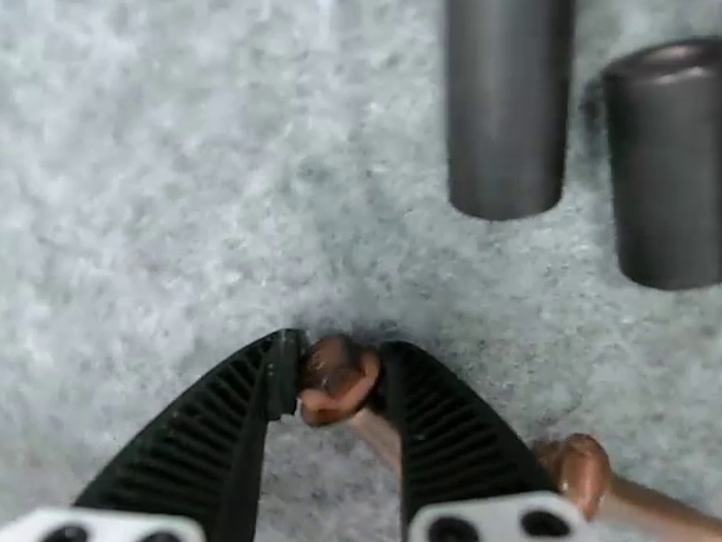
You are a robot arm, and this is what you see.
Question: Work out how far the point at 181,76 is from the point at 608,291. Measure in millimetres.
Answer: 82 millimetres

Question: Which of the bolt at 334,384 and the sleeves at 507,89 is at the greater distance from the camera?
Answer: the bolt

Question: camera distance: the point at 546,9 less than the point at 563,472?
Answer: yes

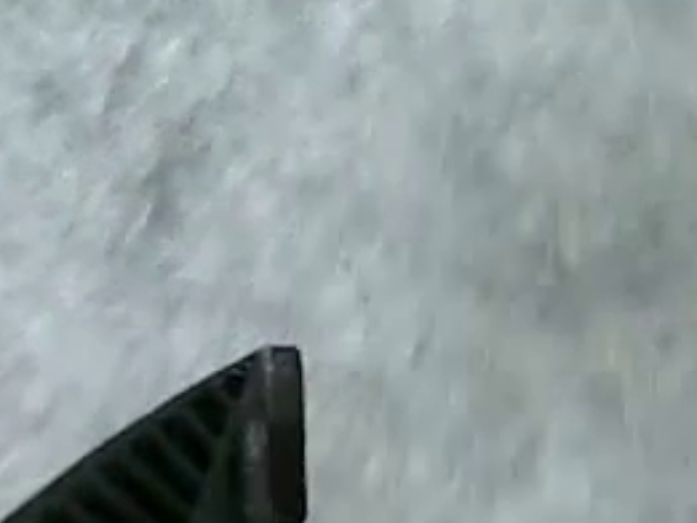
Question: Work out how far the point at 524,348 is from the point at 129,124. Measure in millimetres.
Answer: 67 millimetres

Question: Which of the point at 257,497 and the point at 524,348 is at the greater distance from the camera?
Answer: the point at 524,348

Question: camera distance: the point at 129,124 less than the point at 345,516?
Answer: yes

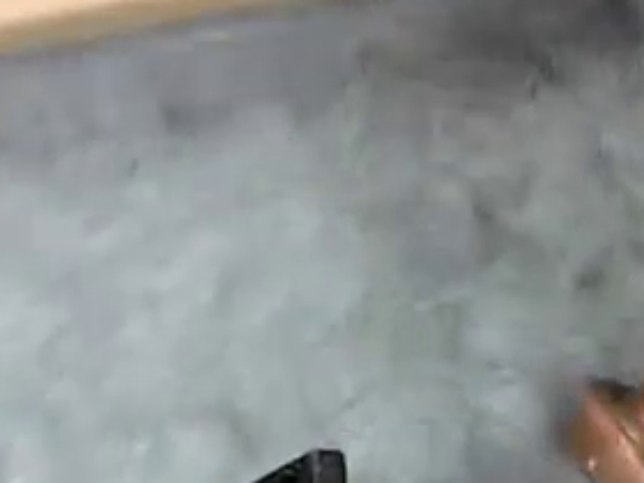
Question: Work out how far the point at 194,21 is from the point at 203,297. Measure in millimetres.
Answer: 36 millimetres

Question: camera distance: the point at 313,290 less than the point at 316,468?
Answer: no

